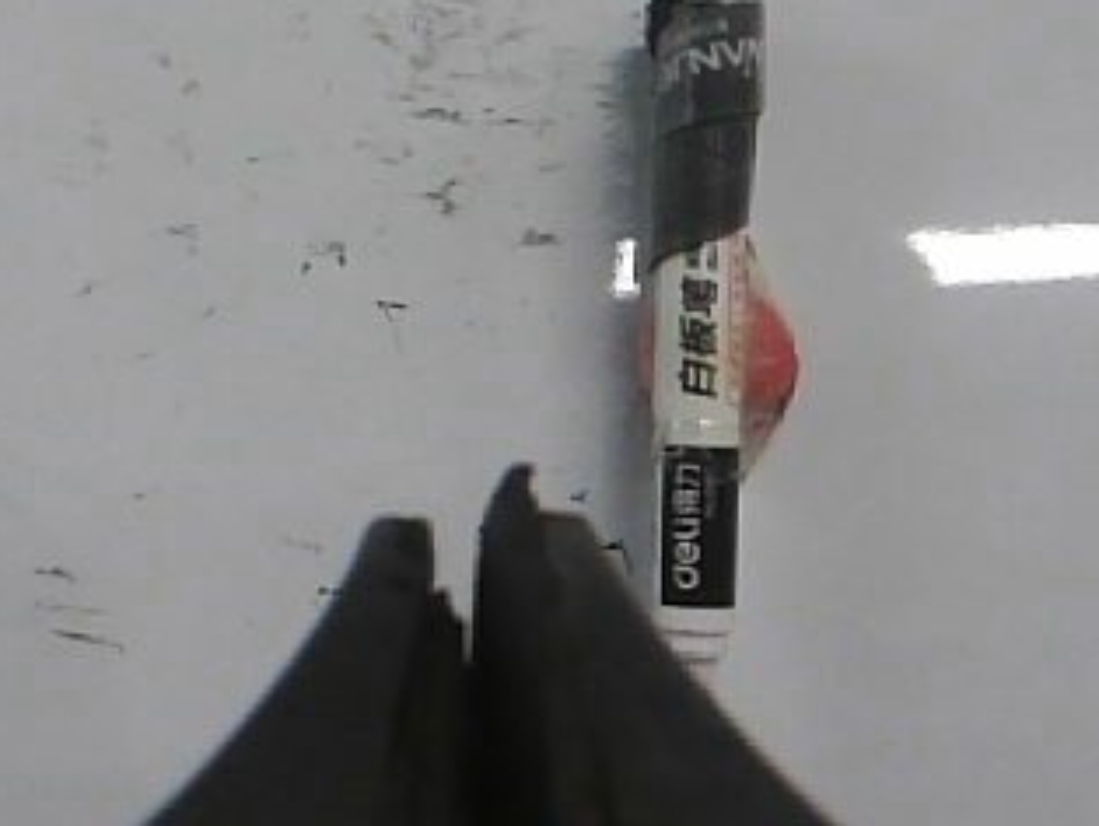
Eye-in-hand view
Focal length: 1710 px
**need width of the white-and-black marker located at 705,43
Give it in mm.**
16 mm.

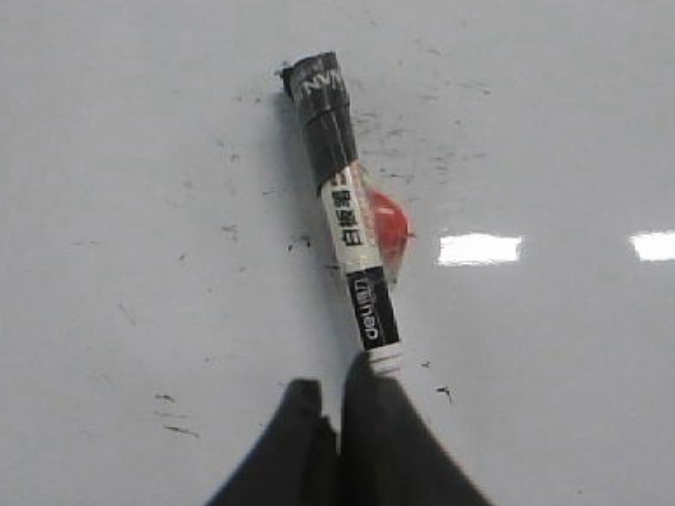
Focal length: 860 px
**need width of the marker located at 313,81
Give it in mm.**
16 mm.

